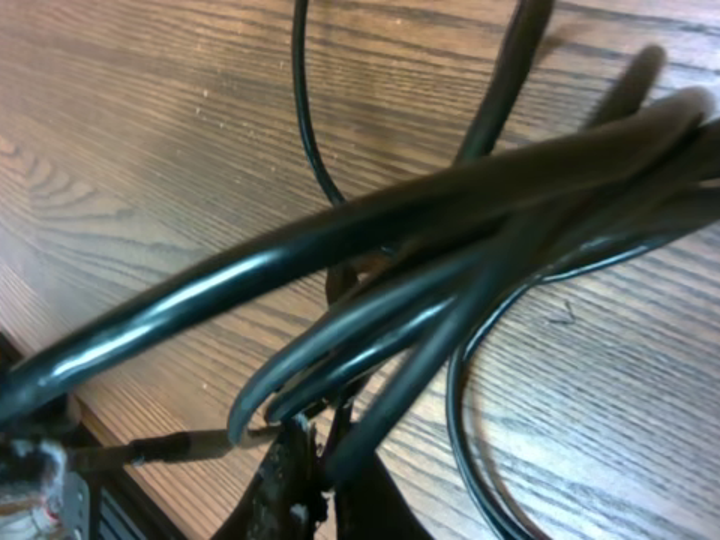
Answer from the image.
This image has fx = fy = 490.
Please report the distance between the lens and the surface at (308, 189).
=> Approximately 21.3 cm.
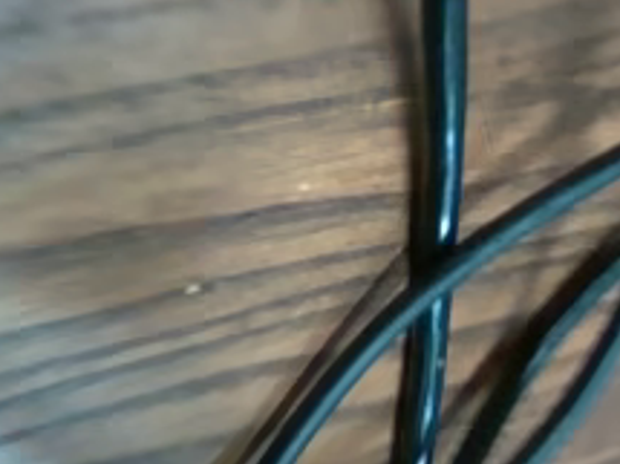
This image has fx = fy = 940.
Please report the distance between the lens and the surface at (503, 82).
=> Approximately 12.4 cm.
